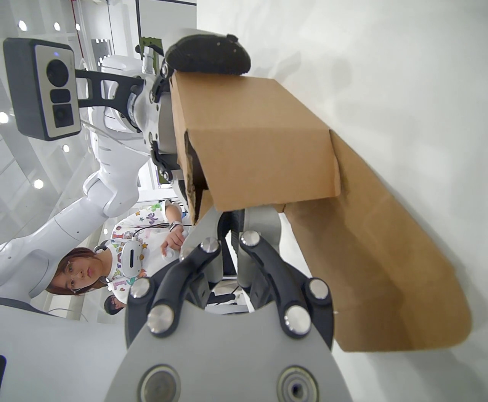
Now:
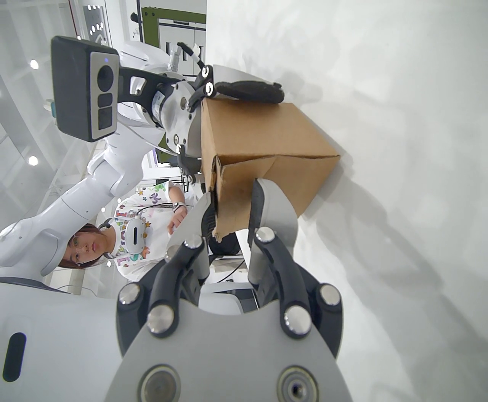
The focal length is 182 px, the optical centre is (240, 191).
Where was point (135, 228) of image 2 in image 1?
[132, 250]
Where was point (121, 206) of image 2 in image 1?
[118, 227]
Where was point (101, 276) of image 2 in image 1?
[101, 301]
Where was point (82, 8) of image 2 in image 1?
[91, 41]
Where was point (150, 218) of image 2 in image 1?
[147, 239]
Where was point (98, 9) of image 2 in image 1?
[106, 42]
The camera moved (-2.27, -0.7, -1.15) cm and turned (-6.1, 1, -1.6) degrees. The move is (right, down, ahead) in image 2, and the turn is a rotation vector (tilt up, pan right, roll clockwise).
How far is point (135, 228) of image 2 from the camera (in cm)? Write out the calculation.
Match in image 1: (132, 250)
Lens distortion: small
Without the rotation = (132, 250) rotated by (6.1, -1, 1.6) degrees = (129, 227)
Shift in x = 129 - 135 = -6 px, too small to triangulate
Depth ≈ 80.0 cm
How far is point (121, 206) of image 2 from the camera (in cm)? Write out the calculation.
Match in image 1: (118, 227)
Lens distortion: small
Without the rotation = (118, 227) rotated by (6.1, -1, 1.6) degrees = (114, 204)
Shift in x = 114 - 121 = -7 px, too small to triangulate
Depth ≈ 85.6 cm
